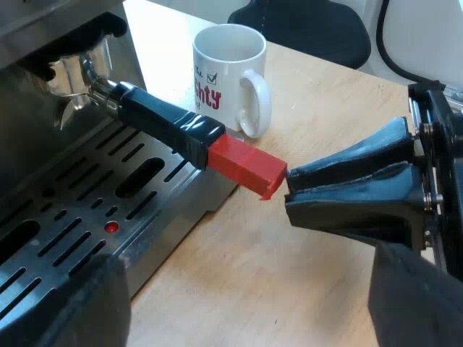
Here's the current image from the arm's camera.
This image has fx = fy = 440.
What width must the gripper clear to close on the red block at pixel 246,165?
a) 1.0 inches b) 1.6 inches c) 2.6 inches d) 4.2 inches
a)
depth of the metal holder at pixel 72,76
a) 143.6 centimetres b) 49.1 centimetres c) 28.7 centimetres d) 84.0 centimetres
c)
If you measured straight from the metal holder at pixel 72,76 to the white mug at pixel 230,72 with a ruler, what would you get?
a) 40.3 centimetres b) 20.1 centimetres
b)
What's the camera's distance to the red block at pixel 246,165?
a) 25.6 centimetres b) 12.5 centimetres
a)
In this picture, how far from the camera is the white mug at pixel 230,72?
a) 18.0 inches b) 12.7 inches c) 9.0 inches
a)
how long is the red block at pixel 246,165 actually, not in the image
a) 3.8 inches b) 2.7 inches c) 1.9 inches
c)
